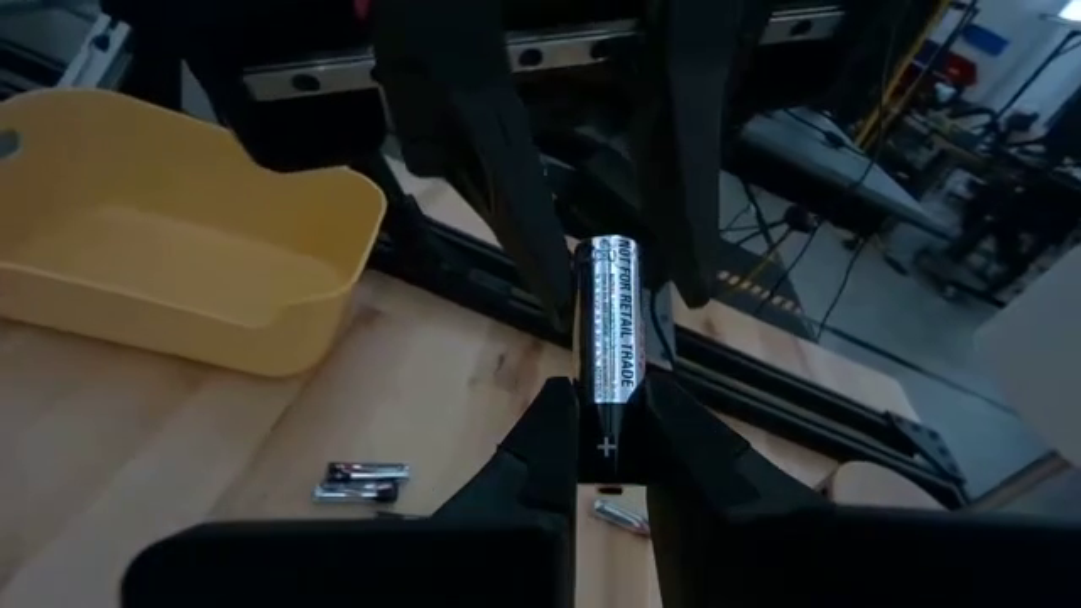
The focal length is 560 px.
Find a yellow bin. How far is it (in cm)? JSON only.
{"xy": [186, 254], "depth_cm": 36.9}
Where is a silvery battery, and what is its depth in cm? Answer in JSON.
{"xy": [610, 336], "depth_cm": 10.6}
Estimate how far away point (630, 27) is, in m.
0.150
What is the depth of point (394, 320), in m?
0.404
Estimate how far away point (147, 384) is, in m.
0.294
